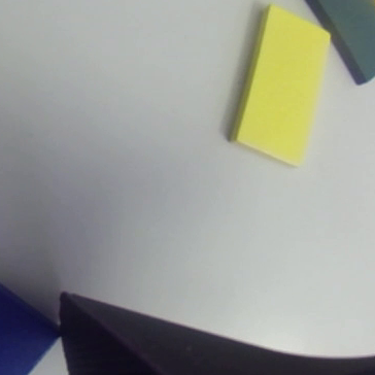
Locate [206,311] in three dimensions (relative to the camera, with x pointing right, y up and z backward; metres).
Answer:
(0.006, -0.033, -0.126)

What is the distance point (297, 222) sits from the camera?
0.439 feet

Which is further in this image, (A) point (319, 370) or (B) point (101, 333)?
(B) point (101, 333)

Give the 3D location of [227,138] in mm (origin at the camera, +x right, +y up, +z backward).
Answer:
(11, 13, -128)

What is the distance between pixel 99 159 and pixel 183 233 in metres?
0.03

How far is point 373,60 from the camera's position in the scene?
0.14 meters

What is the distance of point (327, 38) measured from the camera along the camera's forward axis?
13.2cm

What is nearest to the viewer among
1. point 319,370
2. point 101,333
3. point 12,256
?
point 319,370

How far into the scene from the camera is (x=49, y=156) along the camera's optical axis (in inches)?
4.54

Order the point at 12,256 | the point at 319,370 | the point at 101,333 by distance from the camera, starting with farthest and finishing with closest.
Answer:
the point at 12,256, the point at 101,333, the point at 319,370

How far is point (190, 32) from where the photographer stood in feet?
0.41

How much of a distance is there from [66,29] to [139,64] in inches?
0.84

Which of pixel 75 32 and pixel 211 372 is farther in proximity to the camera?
pixel 75 32

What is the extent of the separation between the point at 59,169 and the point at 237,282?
0.06m

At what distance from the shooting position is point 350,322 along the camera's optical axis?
14.0 centimetres

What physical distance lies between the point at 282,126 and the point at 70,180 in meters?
0.06

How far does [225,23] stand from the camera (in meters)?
0.13

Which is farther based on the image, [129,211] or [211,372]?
[129,211]

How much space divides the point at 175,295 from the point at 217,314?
0.01 m

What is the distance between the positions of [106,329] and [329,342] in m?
0.08

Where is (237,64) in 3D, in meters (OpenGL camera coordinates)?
(0.015, 0.034, -0.130)

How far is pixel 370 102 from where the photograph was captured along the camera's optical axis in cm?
14.2

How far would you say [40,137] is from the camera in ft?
0.38
